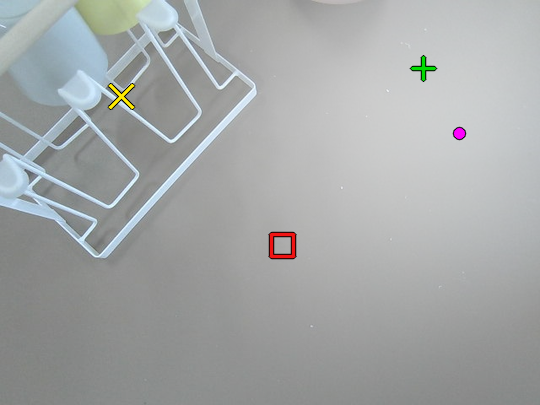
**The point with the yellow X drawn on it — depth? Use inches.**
16.2 inches from the camera.

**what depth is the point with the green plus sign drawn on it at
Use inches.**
I'd say 15.7 inches.

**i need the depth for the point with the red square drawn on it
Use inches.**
It's 14.7 inches away.

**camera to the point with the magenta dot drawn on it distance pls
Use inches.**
Roughly 15.1 inches from the viewpoint.

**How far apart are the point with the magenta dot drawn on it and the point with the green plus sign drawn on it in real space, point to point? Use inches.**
I get 3.0 inches.

